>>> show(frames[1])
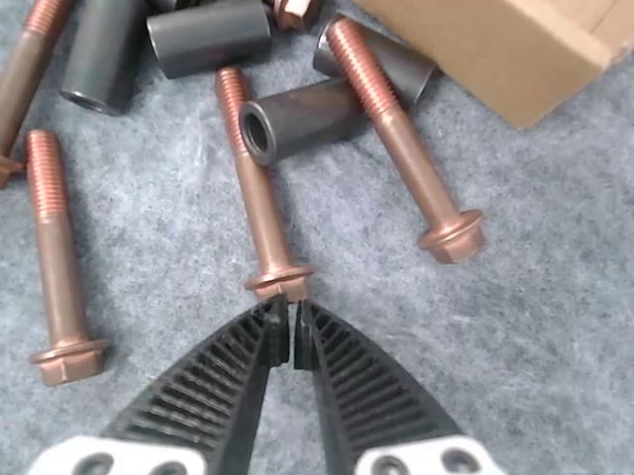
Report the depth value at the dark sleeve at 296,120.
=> 12.3 cm
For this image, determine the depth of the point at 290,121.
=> 12.2 cm
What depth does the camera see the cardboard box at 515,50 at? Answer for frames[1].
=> 12.1 cm
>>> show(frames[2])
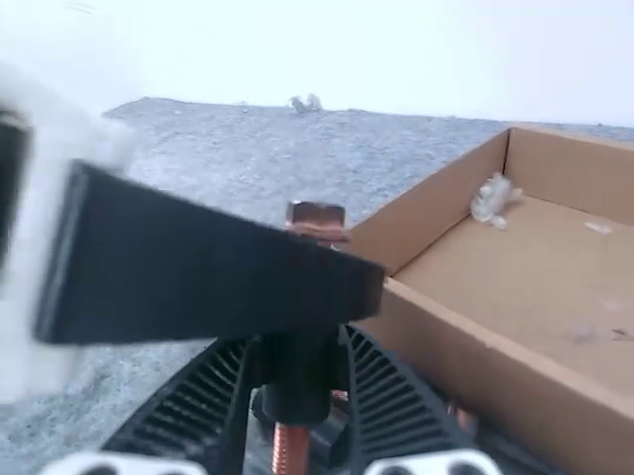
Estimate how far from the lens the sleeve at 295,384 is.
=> 11.4 cm
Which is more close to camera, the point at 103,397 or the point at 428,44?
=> the point at 103,397
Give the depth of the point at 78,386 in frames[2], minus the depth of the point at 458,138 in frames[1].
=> 4.7 cm
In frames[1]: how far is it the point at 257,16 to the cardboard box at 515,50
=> 7.4 cm
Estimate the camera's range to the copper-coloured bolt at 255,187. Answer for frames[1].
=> 13.2 cm
